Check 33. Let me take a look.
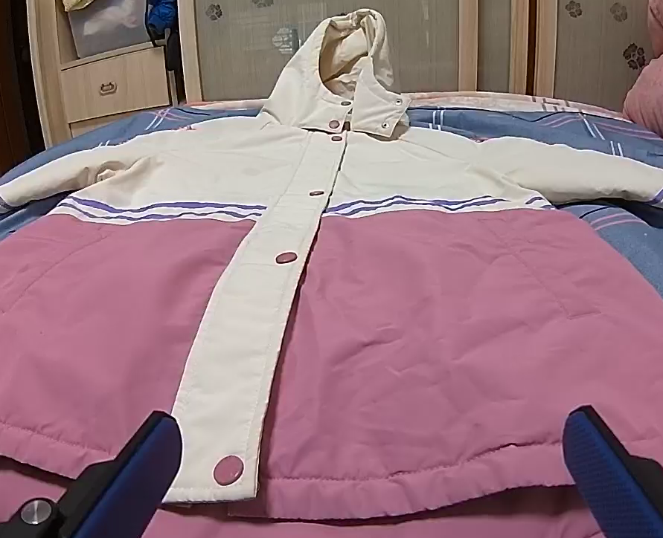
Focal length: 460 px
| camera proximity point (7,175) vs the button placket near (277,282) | the button placket near (277,282) |
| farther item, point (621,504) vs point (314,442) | point (314,442) |
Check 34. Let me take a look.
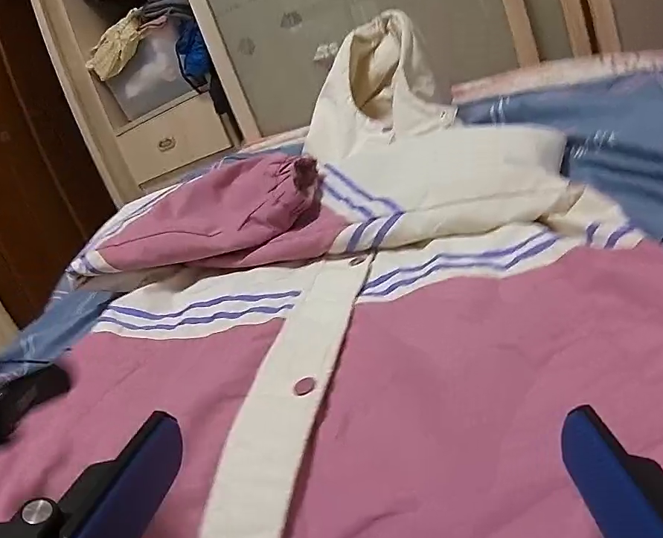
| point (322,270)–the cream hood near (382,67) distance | 43.5 centimetres |
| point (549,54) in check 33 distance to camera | 106.4 centimetres |
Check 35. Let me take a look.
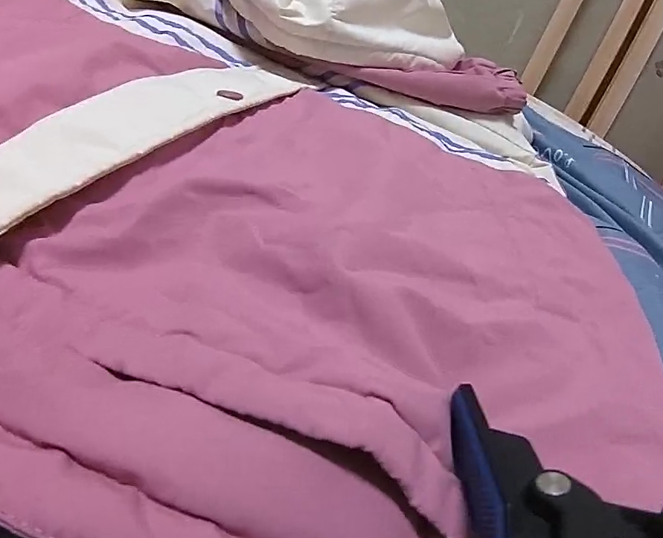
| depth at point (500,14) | 97.1 centimetres |
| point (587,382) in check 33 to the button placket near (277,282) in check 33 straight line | 18.7 centimetres |
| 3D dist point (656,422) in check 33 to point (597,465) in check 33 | 12.1 centimetres |
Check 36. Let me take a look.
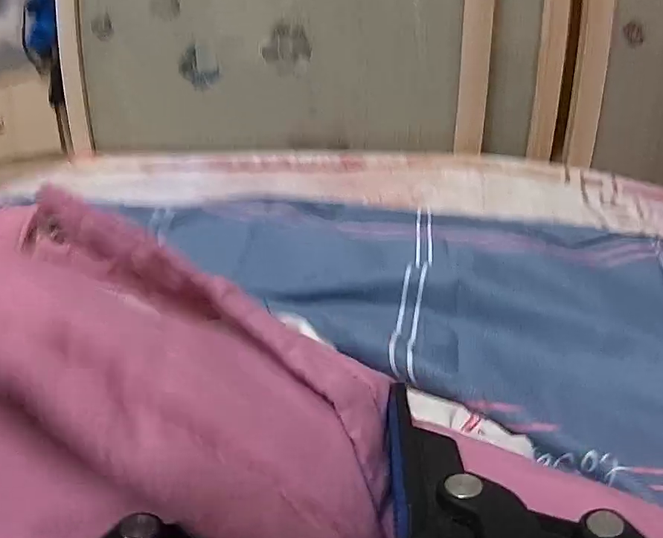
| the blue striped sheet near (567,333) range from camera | 35.5 centimetres |
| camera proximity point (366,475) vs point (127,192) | point (366,475) |
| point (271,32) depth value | 71.8 centimetres |
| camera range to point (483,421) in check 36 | 27.6 centimetres |
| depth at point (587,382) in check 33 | 18.6 centimetres |
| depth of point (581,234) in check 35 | 23.4 centimetres |
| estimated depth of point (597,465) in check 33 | 8.3 centimetres |
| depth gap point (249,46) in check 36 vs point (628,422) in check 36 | 46.8 centimetres |
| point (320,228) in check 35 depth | 14.9 centimetres |
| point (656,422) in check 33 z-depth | 16.2 centimetres |
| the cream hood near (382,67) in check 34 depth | 68.3 centimetres |
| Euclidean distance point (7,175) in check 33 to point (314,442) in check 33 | 87.7 centimetres |
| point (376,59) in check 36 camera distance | 72.9 centimetres |
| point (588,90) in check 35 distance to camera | 100.7 centimetres |
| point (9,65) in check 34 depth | 171.8 centimetres |
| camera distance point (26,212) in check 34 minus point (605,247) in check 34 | 156.9 centimetres |
